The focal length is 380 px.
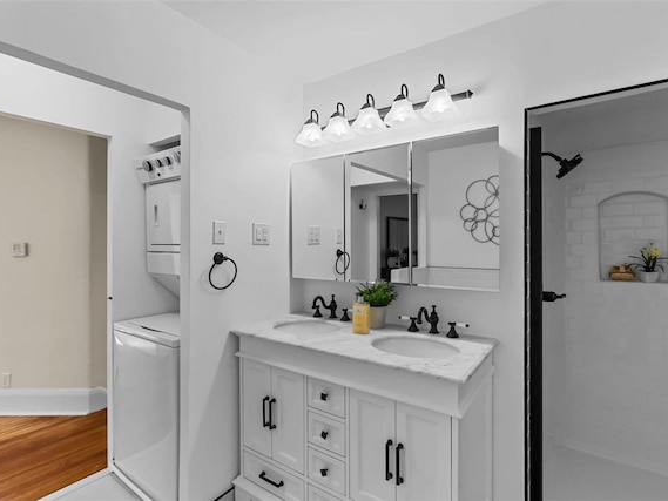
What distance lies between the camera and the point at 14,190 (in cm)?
299

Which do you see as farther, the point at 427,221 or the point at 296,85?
the point at 296,85

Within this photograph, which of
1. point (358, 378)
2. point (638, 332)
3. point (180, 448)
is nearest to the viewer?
point (358, 378)

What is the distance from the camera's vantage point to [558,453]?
2277mm

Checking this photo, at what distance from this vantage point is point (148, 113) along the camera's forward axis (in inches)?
103

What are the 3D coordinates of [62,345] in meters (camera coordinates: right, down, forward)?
(-2.15, 0.75, 3.08)

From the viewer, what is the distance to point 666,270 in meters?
2.11

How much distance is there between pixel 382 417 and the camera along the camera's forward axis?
57.1 inches

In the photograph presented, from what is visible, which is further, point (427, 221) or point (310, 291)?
point (310, 291)

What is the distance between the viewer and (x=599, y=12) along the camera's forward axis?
1462mm

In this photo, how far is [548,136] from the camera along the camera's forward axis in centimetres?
230

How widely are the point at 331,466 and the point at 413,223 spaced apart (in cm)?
117

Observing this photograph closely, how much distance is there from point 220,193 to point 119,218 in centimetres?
102

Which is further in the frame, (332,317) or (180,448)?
(332,317)

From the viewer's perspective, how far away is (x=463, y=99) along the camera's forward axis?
69.8 inches

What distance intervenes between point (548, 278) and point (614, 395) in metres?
0.79

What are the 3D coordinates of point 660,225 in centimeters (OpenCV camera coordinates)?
(192, -15, 213)

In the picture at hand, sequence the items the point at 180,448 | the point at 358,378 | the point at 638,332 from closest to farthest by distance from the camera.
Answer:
the point at 358,378 < the point at 180,448 < the point at 638,332

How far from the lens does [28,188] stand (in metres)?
3.01

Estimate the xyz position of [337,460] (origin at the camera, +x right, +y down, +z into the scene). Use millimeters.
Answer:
(17, 872, 1561)

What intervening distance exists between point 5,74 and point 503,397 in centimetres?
303

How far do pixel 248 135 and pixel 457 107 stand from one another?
3.58ft

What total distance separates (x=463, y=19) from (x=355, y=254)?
125 cm
